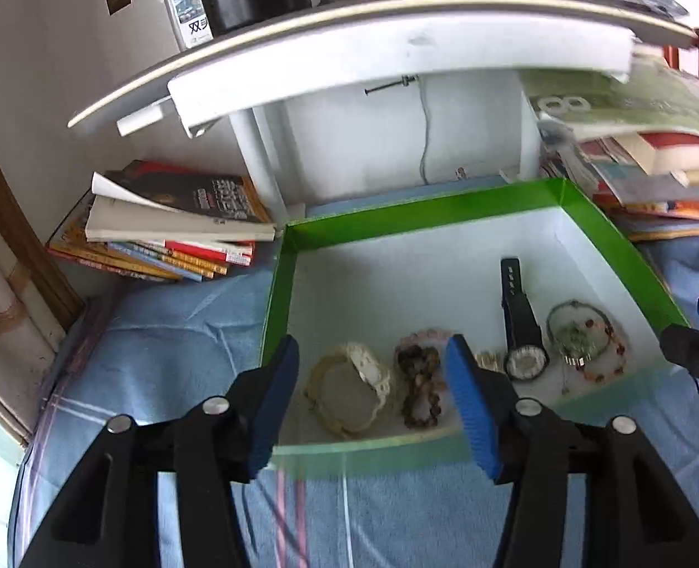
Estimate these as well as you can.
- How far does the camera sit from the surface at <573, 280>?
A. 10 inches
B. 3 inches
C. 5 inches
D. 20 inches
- A.
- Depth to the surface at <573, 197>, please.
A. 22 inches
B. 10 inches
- B.
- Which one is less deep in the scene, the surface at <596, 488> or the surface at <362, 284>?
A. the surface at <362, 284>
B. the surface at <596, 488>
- B.
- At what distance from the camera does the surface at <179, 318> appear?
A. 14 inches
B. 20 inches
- A.
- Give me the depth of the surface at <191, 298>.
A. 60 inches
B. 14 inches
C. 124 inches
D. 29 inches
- B.
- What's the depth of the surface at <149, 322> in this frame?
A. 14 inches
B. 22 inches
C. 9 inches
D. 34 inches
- A.
